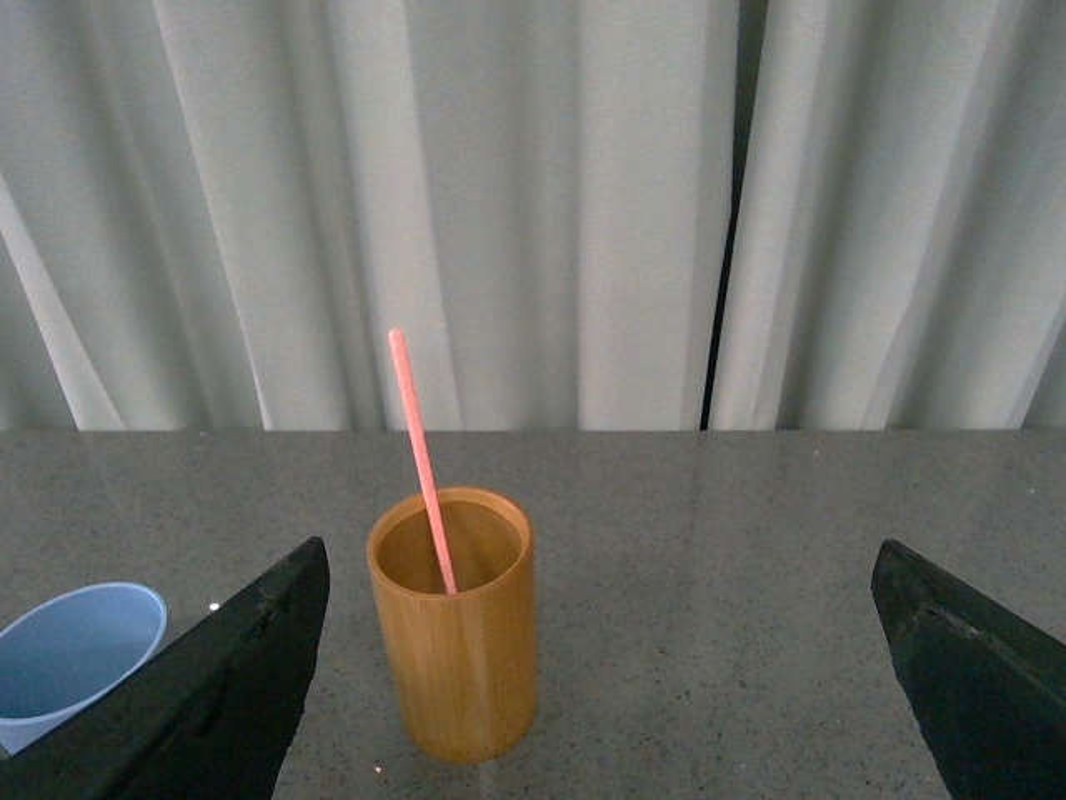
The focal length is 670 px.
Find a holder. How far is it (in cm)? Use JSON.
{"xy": [453, 634], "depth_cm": 29.8}
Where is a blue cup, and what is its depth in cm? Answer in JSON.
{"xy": [72, 659], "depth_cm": 32.8}
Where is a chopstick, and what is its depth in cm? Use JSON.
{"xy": [420, 455], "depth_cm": 34.0}
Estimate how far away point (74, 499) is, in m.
0.561
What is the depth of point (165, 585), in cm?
47.1
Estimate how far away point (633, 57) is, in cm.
47.6
